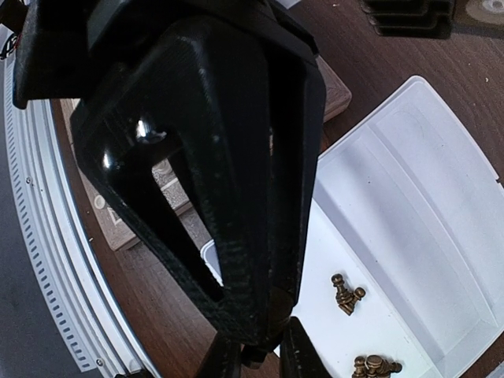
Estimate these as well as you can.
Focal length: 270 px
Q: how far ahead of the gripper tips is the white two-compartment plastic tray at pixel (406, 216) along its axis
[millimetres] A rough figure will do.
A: 139 mm
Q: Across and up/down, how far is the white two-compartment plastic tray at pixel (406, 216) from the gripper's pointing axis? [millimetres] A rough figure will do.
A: Right 145 mm and down 33 mm
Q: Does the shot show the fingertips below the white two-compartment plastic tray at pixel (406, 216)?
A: Yes
